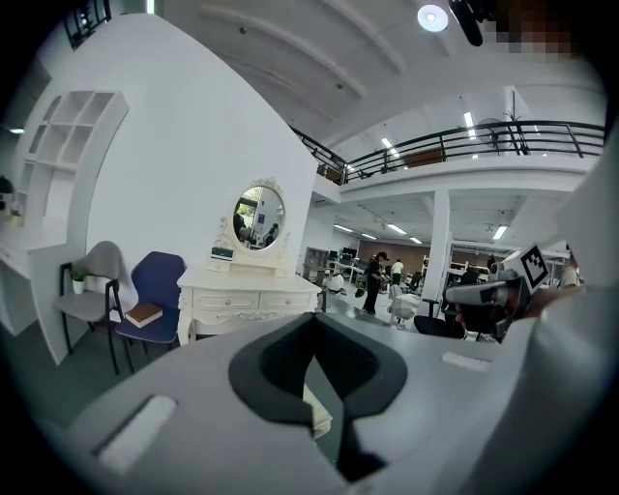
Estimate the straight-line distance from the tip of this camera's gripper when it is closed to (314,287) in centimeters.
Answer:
108.0

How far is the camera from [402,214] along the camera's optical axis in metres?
3.76

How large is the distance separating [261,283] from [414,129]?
618.7 cm

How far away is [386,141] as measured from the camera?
166.32 inches

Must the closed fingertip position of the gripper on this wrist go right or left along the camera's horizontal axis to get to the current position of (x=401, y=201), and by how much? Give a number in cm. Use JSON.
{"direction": "right", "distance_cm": 195.9}

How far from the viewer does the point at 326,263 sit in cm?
502.1

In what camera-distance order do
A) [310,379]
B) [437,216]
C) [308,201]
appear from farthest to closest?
[437,216]
[308,201]
[310,379]

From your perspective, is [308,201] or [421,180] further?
[421,180]

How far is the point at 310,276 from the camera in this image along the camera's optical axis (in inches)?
179.92

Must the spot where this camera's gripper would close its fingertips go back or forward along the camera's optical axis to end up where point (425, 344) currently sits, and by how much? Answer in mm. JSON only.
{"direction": "back", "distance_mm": 62}

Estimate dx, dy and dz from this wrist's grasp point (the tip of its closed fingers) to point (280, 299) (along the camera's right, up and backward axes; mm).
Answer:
(-206, -310, -839)

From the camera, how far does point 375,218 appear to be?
473.8cm

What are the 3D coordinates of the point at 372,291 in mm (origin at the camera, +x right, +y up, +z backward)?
(1464, -1067, -3176)

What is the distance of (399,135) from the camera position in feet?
13.25

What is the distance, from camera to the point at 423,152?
2182mm

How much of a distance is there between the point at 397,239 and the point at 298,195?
19.452 feet

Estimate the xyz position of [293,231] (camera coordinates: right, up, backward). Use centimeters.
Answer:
(-16.1, 14.0, -139.6)

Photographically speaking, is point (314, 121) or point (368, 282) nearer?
point (368, 282)

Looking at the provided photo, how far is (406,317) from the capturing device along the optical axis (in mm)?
2281

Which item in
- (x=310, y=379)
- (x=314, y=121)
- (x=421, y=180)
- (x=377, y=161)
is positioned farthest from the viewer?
(x=314, y=121)

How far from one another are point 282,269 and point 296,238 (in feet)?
1.14

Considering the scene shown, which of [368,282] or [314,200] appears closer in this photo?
[368,282]

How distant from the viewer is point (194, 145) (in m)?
0.83

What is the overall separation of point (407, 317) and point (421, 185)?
2.38 metres

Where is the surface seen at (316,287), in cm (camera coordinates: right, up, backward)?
(5.4, -34.1, -116.4)

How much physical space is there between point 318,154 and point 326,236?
2616mm

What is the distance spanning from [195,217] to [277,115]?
1226mm
